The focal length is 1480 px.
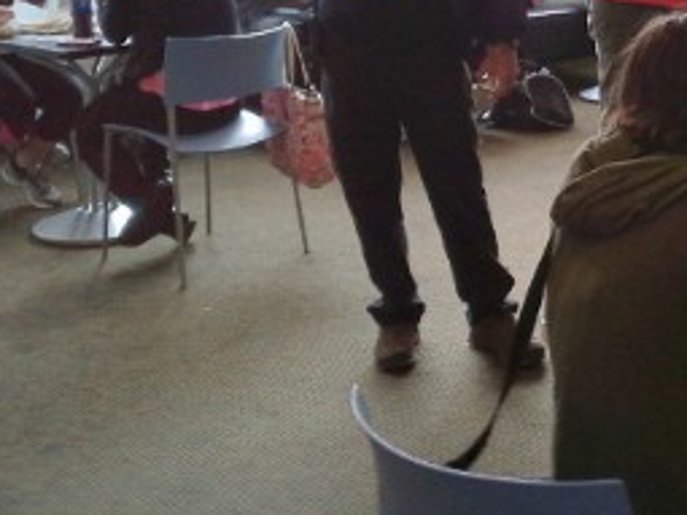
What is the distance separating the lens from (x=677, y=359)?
161cm

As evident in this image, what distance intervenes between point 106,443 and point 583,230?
1.93 m

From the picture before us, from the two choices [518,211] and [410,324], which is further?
[518,211]

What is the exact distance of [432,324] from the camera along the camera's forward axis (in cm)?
403

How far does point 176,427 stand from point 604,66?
1.48 metres

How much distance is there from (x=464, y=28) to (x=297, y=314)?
110 centimetres

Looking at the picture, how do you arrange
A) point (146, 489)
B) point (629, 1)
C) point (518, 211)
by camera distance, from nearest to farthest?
point (146, 489) → point (629, 1) → point (518, 211)

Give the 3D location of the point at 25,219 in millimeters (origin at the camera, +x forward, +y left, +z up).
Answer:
(5378, 1128, 137)

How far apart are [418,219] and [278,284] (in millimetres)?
815

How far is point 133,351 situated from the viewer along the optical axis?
13.0 ft

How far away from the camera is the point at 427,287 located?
4360 millimetres

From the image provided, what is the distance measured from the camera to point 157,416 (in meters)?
3.53

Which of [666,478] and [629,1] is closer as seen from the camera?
[666,478]

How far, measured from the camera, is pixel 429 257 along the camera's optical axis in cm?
466

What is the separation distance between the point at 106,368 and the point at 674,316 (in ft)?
8.09

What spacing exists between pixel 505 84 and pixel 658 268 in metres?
1.95

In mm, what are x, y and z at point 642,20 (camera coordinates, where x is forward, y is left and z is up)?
(3768, -776, 615)

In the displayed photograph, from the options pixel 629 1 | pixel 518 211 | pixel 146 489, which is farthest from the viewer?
pixel 518 211

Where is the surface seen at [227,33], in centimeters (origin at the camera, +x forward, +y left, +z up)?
(468, 36, 71)

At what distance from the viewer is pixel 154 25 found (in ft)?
14.9

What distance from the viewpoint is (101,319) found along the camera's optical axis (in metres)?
4.24

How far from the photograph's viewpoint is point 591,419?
1.65m

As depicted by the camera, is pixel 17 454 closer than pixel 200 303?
Yes
